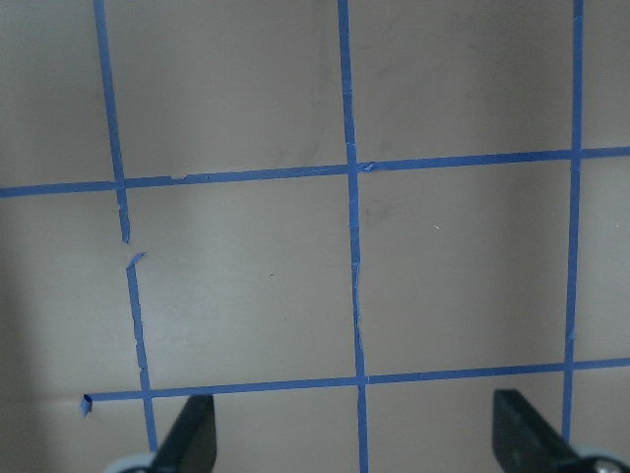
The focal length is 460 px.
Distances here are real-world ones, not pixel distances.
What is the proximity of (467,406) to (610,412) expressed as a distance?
0.172m

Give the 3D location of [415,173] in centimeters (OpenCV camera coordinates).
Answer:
(10.5, -6.7, 48.1)

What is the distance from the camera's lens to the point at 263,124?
46.9 cm

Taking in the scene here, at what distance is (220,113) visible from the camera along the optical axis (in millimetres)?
466

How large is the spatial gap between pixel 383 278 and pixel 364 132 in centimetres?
15.8

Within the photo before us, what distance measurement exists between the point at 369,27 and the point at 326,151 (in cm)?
12.8

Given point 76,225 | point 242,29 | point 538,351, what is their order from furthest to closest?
point 538,351 > point 76,225 > point 242,29

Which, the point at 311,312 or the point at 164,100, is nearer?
the point at 164,100

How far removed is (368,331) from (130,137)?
32.8 cm

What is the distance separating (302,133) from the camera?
0.472 meters

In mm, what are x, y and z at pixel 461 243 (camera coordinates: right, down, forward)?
(157, 7, 496)

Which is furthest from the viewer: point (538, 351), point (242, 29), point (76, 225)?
point (538, 351)

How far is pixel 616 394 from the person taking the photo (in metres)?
0.532

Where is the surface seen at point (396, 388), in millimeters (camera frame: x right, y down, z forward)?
(92, 174, 526)

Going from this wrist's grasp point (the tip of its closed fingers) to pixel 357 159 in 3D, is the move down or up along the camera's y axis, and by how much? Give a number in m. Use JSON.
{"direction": "up", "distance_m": 0.140}

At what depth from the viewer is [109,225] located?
48.5 cm

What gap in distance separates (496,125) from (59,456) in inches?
24.39

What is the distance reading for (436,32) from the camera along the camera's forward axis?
1.492 ft

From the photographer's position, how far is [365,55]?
0.458 meters

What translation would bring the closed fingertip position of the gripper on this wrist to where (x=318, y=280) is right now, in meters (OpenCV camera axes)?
(-0.010, -0.011, 0.340)

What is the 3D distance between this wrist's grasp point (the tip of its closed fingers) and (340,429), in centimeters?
41.0

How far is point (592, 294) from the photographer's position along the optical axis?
1.668 ft

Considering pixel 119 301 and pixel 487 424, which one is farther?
pixel 487 424

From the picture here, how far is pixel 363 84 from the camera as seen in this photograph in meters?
0.463

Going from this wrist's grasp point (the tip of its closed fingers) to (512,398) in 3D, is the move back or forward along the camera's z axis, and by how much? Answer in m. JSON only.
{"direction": "back", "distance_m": 0.024}

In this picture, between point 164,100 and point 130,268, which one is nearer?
point 164,100

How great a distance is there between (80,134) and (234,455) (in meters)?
0.398
